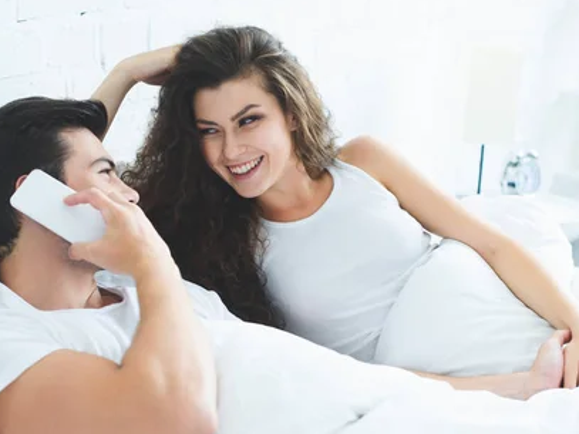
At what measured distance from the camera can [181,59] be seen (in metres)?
1.93

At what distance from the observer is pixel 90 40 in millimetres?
2049

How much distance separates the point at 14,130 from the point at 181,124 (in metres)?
0.42

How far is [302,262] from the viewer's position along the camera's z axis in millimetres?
2025

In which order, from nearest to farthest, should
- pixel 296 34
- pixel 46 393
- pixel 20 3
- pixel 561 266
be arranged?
pixel 46 393 → pixel 20 3 → pixel 561 266 → pixel 296 34

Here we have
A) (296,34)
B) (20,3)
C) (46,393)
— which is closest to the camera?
(46,393)

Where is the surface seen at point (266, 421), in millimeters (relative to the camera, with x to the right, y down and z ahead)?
(-29, 258, 1412)

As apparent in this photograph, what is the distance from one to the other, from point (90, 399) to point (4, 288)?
27cm

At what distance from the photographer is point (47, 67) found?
1955mm

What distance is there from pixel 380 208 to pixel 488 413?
0.67m

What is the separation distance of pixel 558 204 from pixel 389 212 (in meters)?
1.77

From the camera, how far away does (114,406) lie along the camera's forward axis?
133 centimetres

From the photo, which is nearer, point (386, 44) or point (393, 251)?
point (393, 251)

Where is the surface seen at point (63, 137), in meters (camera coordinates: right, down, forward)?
(-0.32, -0.11, 1.61)

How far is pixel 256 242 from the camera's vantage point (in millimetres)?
2040

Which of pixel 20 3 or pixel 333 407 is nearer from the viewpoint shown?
pixel 333 407

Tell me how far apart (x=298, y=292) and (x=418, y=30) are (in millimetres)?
1370

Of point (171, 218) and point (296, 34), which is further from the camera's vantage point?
point (296, 34)

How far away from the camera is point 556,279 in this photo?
2046 millimetres

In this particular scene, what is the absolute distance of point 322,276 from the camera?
2.02 m

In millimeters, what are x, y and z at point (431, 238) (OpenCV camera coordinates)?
(278, 42, 2200)

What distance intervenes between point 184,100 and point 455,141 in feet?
5.50

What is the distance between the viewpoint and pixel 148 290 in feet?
4.79
